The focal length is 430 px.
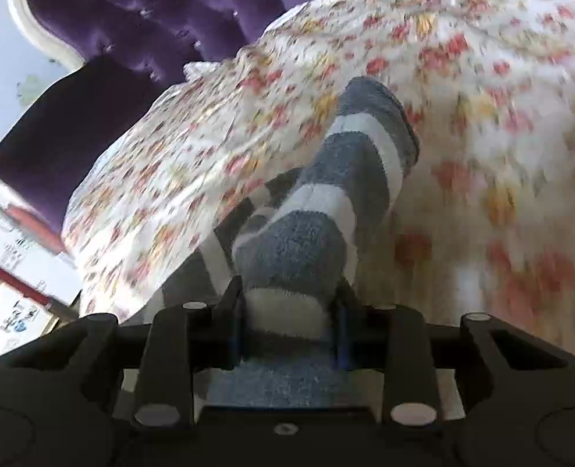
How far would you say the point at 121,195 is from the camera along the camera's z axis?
1.848 ft

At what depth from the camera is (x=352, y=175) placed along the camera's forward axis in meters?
0.133

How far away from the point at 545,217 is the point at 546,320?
0.185 feet

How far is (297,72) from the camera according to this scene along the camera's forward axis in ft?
1.498

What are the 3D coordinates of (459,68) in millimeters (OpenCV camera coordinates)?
(131, -123, 294)

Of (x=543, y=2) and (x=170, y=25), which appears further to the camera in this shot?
(x=170, y=25)

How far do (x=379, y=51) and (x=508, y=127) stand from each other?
0.184 metres

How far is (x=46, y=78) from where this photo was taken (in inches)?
32.57

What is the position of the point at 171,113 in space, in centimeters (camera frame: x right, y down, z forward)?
(-18.3, -18.6, 64.6)

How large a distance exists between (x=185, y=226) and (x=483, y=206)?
26.9 cm

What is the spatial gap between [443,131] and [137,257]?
315 mm

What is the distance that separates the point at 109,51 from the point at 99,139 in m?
0.173

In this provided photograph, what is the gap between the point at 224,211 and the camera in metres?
0.364

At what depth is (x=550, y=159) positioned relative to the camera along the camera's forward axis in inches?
8.14

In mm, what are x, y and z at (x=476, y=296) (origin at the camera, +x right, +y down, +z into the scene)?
(89, 32, 192)

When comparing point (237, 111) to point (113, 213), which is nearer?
point (237, 111)

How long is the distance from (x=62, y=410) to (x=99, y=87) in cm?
79.6

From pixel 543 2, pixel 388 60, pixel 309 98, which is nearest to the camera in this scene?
pixel 543 2

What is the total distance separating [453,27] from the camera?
12.52 inches

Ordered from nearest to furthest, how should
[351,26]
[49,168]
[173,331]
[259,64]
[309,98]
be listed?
[173,331], [309,98], [351,26], [259,64], [49,168]

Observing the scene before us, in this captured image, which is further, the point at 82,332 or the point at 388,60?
the point at 388,60

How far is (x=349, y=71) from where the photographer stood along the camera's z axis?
389mm

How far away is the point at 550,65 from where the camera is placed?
238 millimetres
